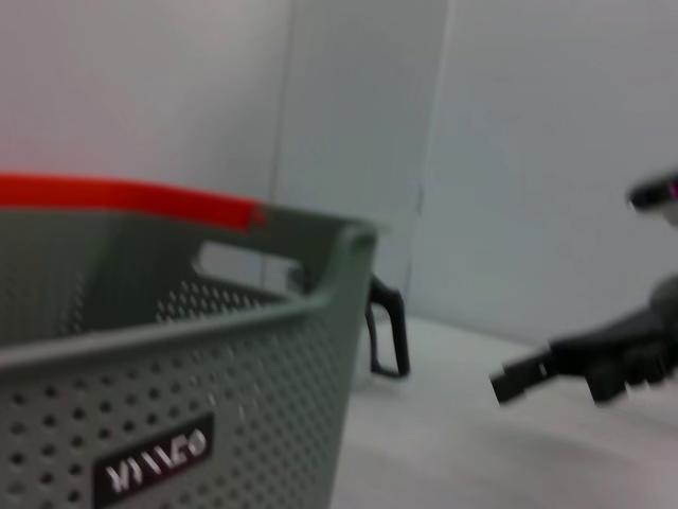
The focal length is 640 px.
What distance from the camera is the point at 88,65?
49.3 cm

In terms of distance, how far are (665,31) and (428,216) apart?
0.398 m

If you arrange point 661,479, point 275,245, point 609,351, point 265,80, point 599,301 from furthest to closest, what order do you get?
point 599,301
point 265,80
point 661,479
point 275,245
point 609,351

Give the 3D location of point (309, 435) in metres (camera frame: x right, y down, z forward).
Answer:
(-0.012, 0.095, 0.349)

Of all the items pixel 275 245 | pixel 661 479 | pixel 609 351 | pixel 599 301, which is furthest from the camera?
pixel 599 301

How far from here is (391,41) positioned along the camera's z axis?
83.9 centimetres

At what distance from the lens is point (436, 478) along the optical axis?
1.598 feet

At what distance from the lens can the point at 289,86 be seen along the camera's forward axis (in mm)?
684

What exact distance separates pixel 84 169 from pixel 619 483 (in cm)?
48.8

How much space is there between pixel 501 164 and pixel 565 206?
0.108 m

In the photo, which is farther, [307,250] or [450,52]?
[450,52]

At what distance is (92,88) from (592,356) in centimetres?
40.4

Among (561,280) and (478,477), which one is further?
(561,280)

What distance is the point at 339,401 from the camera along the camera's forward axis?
0.373 m

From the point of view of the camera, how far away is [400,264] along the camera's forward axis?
1.010m

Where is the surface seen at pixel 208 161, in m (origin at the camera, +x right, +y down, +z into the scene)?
(-0.117, -0.092, 0.609)

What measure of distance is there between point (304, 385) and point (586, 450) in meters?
0.353

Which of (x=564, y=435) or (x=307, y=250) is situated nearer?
(x=307, y=250)

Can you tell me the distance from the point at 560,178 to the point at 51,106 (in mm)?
670

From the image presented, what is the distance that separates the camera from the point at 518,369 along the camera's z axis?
1.333ft

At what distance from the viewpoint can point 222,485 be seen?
289 millimetres

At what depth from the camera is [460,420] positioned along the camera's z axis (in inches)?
24.06

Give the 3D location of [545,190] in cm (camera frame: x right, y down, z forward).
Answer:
(29.9, -9.6, 91.1)
